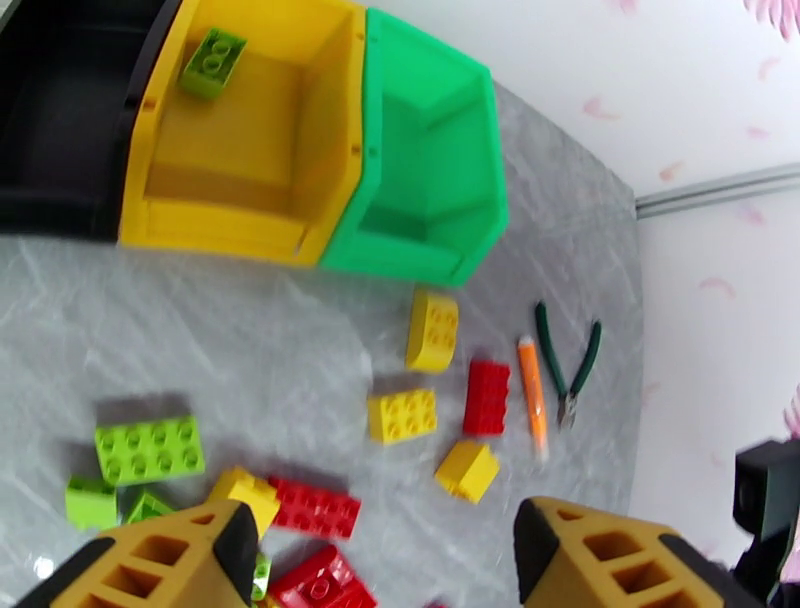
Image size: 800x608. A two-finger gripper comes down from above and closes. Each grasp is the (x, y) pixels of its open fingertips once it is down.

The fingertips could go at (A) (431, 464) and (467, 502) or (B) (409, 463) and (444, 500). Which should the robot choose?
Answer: A

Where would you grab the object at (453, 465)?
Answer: [[435, 498], [481, 441]]

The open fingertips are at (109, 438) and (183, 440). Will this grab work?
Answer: No

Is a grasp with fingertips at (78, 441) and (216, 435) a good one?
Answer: Yes

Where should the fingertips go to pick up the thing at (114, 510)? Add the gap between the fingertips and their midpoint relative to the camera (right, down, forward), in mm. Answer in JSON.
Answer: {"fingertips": [[110, 528], [141, 402]], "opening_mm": 85, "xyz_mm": [-153, 90, 192]}

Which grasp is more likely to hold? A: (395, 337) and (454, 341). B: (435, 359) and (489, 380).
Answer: A

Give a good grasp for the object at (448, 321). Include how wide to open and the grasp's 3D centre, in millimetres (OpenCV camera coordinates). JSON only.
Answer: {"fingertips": [[391, 330], [461, 324]], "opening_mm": 71, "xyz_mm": [32, 11, 330]}

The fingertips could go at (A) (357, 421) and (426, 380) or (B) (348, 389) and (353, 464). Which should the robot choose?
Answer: A

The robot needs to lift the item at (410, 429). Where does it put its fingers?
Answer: [[395, 377], [401, 448]]

